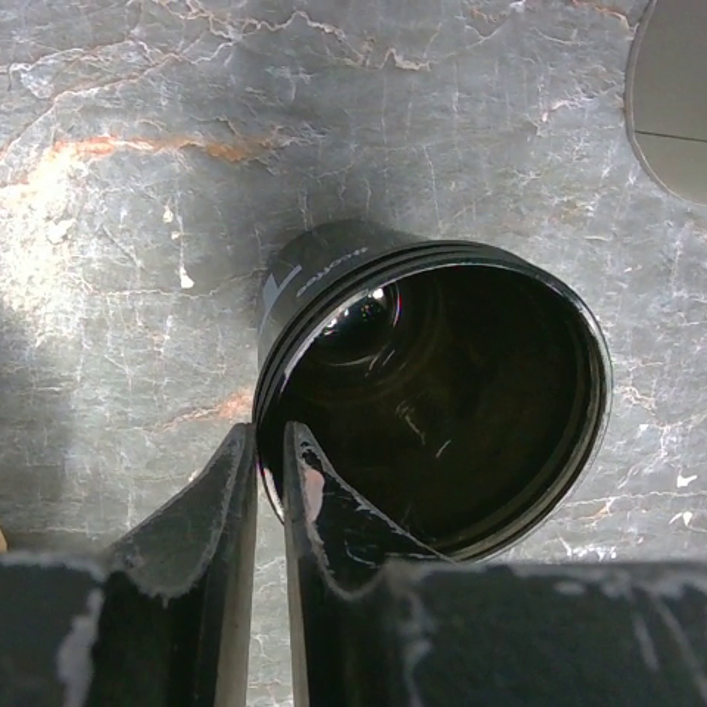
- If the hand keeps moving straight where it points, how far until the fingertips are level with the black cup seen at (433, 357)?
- ~47 mm
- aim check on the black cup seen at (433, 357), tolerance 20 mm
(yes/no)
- no
